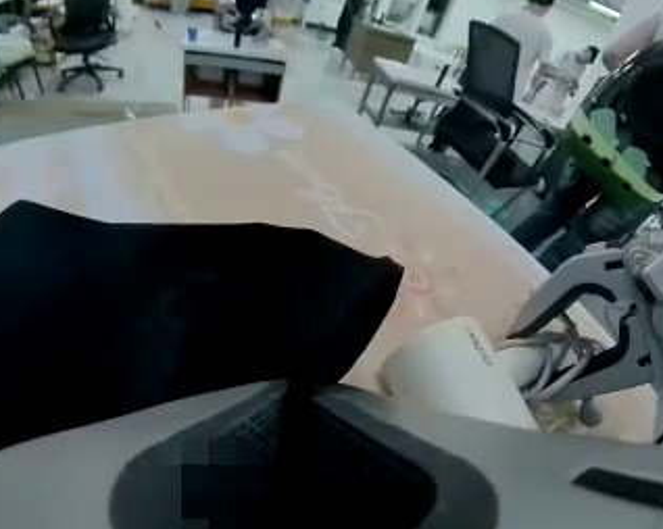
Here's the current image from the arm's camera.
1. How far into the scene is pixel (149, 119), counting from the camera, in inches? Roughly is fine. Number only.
14
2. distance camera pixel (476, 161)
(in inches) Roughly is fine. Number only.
53
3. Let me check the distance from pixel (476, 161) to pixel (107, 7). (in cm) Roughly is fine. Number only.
326
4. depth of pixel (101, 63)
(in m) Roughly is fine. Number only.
2.29
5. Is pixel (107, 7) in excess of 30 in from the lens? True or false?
True.
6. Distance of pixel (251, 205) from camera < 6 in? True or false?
False.
